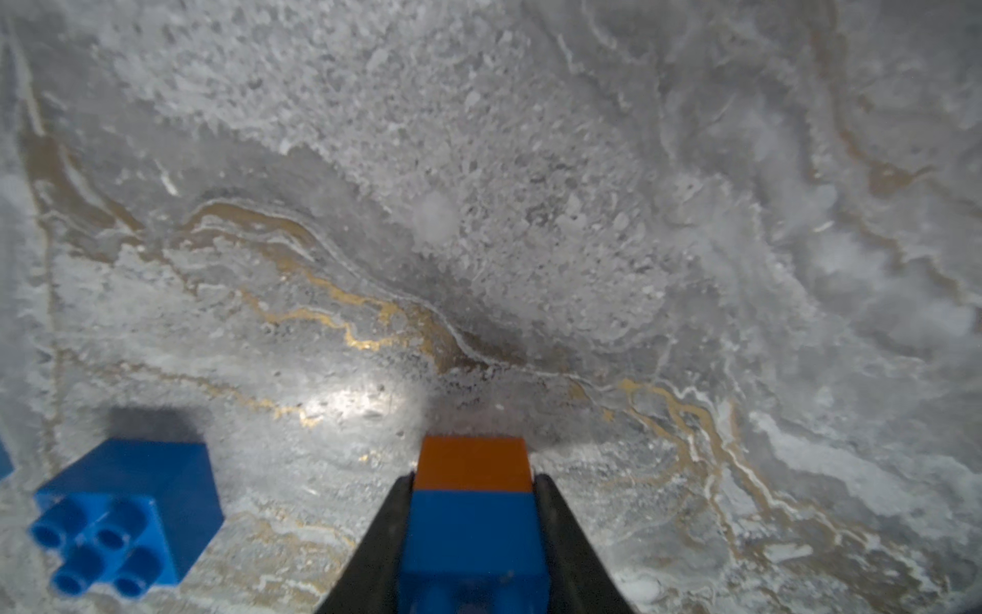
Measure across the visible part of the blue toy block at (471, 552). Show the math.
Actual size ≈ 2.9 cm
Edges: (402, 552), (543, 552)
Apparent size = 543 − 402 = 141 px
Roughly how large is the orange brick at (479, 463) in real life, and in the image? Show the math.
Actual size ≈ 2.9 cm
Edges: (418, 462), (529, 465)
Apparent size = √((529 − 418)² + (465 − 462)²) = 111 px
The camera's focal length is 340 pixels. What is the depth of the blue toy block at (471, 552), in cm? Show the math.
Depth = focal length × actual size / apparent size = 340 × 2.9 / 141 = 7.0 cm
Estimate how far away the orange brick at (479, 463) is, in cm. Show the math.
Depth = focal length × actual size / apparent size = 340 × 2.9 / 111 = 8.9 cm
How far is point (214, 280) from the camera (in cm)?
8.5
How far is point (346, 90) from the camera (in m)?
0.072
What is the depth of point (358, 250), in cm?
8.2
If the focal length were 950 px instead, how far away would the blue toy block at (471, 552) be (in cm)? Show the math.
Depth = focal length × actual size / apparent size = 950 × 2.9 / 141 = 19.5 cm
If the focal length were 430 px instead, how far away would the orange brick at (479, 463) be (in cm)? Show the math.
Depth = focal length × actual size / apparent size = 430 × 2.9 / 111 = 11.2 cm
